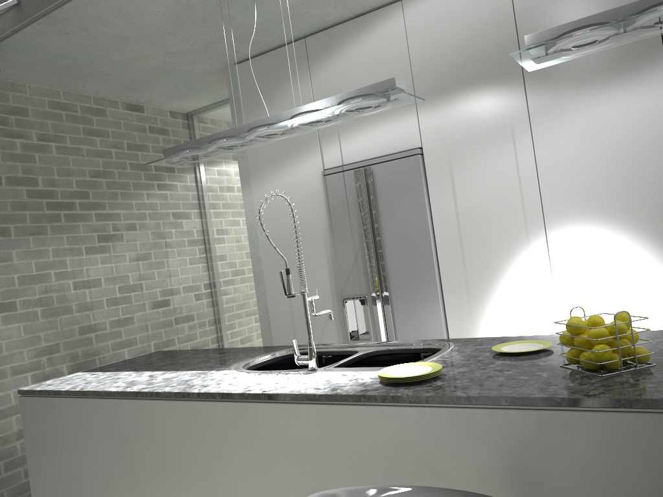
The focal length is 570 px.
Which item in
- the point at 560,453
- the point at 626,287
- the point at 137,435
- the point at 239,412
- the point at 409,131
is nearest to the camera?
the point at 560,453

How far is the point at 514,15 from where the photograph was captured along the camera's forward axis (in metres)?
3.32

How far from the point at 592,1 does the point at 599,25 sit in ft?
4.59

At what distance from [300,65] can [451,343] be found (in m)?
2.50

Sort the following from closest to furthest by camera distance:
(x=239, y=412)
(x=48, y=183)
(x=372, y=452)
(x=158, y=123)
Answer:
(x=372, y=452) → (x=239, y=412) → (x=48, y=183) → (x=158, y=123)

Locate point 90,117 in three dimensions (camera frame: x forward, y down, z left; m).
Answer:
(4.69, -1.07, 1.97)

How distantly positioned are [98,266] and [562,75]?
11.8 ft

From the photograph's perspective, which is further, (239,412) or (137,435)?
(137,435)

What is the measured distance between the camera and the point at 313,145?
13.4 ft

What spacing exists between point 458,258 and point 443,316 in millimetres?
385

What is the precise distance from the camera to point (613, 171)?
3.09 m

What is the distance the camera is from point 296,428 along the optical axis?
76.6 inches

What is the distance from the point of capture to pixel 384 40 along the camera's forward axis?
3754mm

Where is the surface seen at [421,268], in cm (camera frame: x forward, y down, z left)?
(367, 13, -57)

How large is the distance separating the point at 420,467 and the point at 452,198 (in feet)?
7.07

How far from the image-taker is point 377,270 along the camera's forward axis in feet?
12.6

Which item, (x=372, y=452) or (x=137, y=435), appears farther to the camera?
(x=137, y=435)

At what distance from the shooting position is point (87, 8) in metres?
3.26

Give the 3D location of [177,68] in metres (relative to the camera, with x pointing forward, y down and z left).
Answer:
(4.38, -1.38, 1.18)

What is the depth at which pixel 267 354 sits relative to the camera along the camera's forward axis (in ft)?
9.28

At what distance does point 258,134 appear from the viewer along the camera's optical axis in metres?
2.71

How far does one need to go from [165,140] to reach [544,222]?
139 inches

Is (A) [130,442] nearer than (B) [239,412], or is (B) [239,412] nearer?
(B) [239,412]
